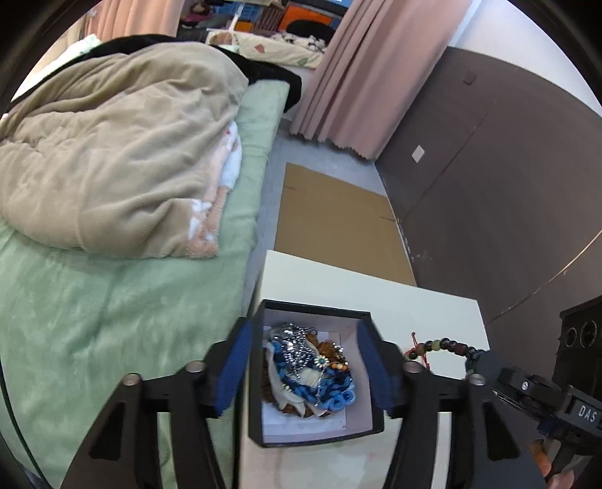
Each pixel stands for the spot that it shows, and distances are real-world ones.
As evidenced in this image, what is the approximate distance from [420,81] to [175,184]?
1602 millimetres

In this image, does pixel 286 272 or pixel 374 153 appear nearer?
pixel 286 272

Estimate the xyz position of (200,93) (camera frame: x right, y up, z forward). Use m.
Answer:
(-0.204, 0.336, 0.338)

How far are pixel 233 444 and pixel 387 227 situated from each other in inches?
48.21

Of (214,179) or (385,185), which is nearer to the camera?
(214,179)

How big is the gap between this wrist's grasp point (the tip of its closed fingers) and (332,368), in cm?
9.5

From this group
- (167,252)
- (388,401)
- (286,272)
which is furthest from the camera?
(286,272)

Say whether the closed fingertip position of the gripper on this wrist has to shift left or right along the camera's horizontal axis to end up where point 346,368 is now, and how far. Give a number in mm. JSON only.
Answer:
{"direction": "right", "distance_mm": 40}

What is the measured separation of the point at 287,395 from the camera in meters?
0.169

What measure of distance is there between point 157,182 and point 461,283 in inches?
38.86

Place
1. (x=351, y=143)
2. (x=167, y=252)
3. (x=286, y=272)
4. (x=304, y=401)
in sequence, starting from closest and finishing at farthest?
1. (x=304, y=401)
2. (x=167, y=252)
3. (x=286, y=272)
4. (x=351, y=143)

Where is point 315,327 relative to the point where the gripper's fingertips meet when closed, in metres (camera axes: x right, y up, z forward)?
(0.012, -0.030, 0.091)

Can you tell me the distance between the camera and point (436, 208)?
0.971 meters

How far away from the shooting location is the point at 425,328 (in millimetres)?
304

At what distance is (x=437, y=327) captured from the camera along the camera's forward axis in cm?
31.2

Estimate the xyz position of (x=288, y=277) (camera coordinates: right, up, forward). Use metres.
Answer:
(-0.017, -0.018, 0.274)

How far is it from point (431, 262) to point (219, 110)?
3.309 feet

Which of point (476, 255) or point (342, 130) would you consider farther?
point (342, 130)

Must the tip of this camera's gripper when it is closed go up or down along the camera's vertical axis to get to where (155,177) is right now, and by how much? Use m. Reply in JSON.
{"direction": "up", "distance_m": 0.135}

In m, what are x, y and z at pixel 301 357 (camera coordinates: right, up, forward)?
(-0.001, -0.086, 0.195)

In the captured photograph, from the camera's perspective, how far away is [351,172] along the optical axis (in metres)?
1.436

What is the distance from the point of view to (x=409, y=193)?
119.2 centimetres

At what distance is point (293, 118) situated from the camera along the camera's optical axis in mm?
1334

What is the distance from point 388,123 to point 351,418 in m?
1.627

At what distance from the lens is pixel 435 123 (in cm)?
99.9

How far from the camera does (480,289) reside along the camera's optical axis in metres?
0.669

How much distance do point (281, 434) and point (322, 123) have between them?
5.281ft
